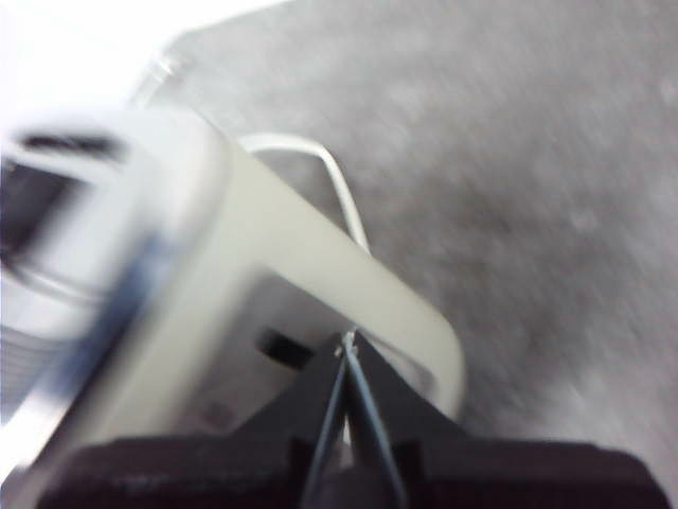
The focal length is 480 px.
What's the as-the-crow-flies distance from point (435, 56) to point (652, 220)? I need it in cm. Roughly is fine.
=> Straight-line distance, point (435, 56) to point (652, 220): 22 centimetres.
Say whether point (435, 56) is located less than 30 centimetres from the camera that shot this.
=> no
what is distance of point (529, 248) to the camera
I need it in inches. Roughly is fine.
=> The range from the camera to point (529, 248) is 10 inches.
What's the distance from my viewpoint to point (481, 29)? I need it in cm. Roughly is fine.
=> The z-distance from the camera to point (481, 29) is 36 centimetres.
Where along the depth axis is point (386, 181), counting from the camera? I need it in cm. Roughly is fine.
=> Relative to the camera, point (386, 181) sits at a depth of 34 centimetres.
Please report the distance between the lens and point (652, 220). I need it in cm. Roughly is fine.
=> Relative to the camera, point (652, 220) sits at a depth of 22 centimetres.
